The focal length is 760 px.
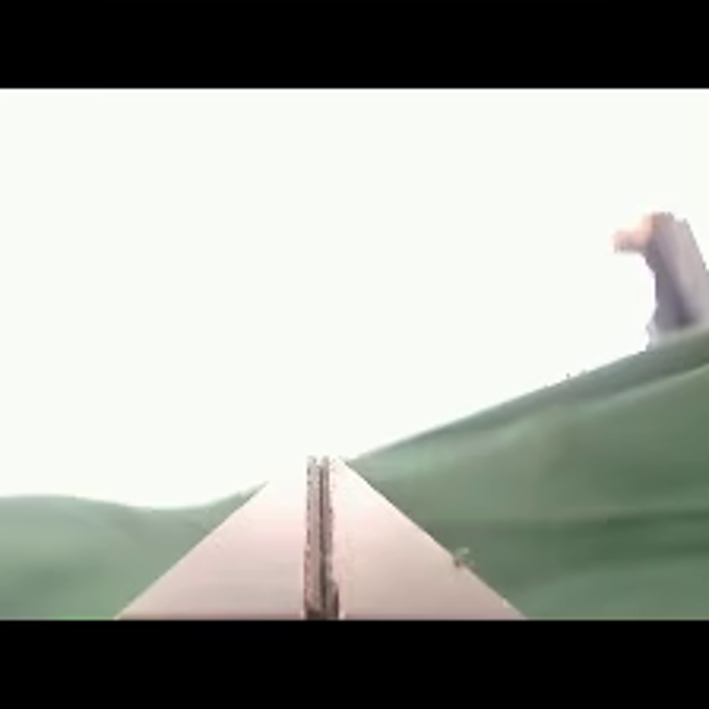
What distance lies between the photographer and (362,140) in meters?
0.611

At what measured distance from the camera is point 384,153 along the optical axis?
0.626m

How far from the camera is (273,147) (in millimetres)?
548

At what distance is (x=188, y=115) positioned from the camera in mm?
501

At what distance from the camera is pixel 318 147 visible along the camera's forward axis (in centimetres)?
57.9

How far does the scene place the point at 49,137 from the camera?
1.408 feet

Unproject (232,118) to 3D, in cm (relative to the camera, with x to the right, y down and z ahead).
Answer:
(-6.8, -17.2, 52.8)

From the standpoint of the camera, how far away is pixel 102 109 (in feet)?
1.500

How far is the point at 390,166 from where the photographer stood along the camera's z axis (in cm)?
62.8

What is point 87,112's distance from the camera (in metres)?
0.450
